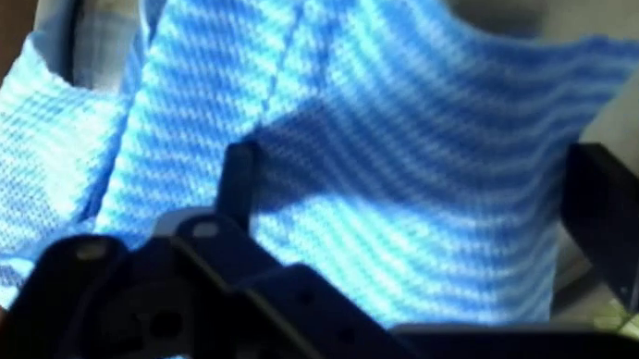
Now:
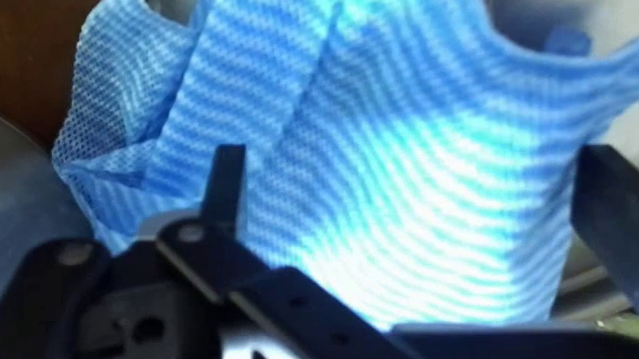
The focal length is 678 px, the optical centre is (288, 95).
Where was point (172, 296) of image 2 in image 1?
on the gripper
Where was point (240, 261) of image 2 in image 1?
on the gripper
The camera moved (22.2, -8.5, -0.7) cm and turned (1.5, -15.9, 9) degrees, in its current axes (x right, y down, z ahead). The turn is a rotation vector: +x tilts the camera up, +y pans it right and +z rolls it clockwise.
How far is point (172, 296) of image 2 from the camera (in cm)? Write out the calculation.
In image 1: it moves with the camera, so can't triangulate
Estimated depth ≈ 11.3 cm
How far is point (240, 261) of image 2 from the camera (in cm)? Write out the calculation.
In image 1: it moves with the camera, so can't triangulate
Estimated depth ≈ 10.8 cm
